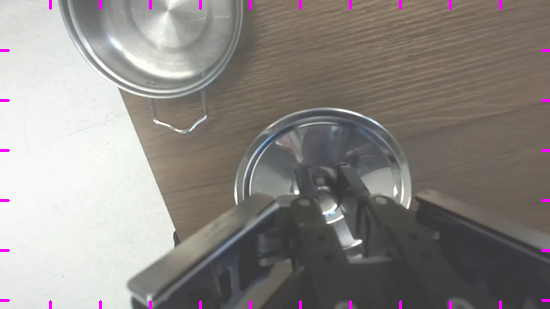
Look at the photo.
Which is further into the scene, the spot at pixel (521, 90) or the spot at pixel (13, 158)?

spot at pixel (13, 158)

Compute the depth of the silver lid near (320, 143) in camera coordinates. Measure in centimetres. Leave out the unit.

18.3

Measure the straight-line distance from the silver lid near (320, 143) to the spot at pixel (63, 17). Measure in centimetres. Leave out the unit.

15.7

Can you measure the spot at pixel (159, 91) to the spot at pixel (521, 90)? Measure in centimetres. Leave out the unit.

22.8

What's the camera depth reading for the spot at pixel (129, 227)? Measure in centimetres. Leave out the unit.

105.2

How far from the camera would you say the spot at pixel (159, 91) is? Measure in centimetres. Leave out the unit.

18.5

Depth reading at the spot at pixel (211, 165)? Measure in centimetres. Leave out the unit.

23.1

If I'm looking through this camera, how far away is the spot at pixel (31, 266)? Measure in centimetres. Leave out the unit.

113.3

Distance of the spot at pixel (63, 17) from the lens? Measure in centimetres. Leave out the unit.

17.1

